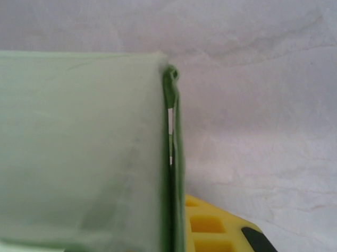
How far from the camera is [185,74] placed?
0.565ft

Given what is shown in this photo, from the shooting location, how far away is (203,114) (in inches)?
6.77

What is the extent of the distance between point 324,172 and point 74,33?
9.34 inches

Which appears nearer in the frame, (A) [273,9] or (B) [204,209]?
(B) [204,209]

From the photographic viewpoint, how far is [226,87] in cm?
17.0

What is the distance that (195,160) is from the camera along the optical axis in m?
0.17

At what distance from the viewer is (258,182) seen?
0.17 metres

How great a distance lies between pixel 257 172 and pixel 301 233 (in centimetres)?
6.0

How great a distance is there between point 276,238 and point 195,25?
0.614 feet

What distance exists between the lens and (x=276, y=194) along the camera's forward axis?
170 millimetres

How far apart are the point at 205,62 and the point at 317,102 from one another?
0.307ft

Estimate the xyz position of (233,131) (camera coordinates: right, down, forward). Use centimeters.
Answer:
(5.3, 0.5, 17.1)

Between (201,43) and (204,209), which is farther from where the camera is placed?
(201,43)

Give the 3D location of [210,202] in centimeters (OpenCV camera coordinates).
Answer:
(3.5, 6.4, 17.3)

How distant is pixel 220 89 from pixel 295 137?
0.07 meters

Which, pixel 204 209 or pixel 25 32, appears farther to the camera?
pixel 25 32

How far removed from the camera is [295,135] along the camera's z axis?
0.17 metres

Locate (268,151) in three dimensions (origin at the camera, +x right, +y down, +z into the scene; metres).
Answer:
(0.081, 0.021, 0.169)

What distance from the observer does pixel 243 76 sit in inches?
6.66

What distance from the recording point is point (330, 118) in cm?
16.5
